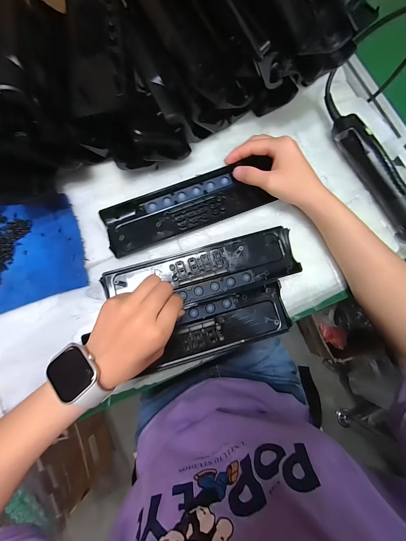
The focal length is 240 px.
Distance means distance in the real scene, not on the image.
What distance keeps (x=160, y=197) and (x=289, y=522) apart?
0.35m

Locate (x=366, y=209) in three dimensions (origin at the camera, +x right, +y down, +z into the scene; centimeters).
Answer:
(23.6, -8.8, 34.7)

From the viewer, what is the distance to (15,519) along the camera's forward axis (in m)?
0.53

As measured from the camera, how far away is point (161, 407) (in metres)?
0.44

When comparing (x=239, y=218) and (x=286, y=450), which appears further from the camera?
(x=239, y=218)

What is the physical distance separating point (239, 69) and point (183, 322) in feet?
1.09

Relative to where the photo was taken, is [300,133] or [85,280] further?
[300,133]

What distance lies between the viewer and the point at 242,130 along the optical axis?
36.6 centimetres

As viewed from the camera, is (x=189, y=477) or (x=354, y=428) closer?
(x=189, y=477)

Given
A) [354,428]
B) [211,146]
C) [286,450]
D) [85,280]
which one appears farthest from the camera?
[354,428]

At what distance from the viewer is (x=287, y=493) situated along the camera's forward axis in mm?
195

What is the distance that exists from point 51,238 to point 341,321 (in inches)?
40.22

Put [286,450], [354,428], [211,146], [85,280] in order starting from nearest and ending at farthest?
[286,450] → [85,280] → [211,146] → [354,428]

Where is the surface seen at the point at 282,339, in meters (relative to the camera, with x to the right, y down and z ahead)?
(0.359, 0.313, 1.090)

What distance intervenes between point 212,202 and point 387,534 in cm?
34.2

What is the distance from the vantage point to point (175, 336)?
305 millimetres

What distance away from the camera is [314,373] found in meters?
1.09

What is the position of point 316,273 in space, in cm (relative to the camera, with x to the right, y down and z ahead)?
(15.5, 0.4, 32.7)

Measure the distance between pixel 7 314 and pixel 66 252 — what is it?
0.10 metres

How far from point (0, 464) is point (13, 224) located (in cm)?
27.2

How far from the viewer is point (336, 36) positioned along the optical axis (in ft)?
0.81

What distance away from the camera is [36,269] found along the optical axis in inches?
12.47

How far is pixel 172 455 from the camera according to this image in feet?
0.94
